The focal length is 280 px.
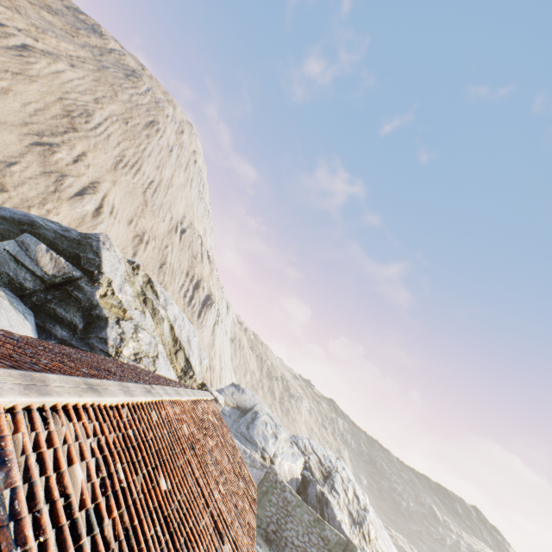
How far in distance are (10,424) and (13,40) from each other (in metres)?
51.7

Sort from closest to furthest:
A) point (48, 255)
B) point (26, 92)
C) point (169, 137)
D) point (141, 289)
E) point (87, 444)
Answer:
point (87, 444) < point (48, 255) < point (141, 289) < point (26, 92) < point (169, 137)

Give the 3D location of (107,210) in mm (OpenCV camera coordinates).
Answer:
(-21135, -8270, 34594)

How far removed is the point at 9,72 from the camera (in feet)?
100

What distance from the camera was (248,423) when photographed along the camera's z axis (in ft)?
72.4

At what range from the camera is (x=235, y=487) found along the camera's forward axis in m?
8.38

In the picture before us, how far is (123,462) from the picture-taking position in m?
3.66

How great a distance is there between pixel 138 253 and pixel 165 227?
38.2 feet

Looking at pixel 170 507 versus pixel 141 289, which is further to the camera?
pixel 141 289

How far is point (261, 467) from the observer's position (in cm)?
1861

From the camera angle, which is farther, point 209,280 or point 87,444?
point 209,280

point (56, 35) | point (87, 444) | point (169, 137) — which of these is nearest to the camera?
point (87, 444)

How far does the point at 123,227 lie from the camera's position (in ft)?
123

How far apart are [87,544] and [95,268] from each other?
15581 millimetres

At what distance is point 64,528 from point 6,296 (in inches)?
572

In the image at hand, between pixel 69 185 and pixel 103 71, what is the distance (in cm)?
3331

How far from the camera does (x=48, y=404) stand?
294 centimetres

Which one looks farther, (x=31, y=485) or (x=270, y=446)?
(x=270, y=446)

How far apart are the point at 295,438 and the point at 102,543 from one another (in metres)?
30.7

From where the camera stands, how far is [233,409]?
2323 cm

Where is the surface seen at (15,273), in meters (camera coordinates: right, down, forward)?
(-12.30, -0.10, 13.05)

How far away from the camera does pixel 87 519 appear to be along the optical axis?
2645 mm

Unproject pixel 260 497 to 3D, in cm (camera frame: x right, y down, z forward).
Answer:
(-98, 1435, 1791)
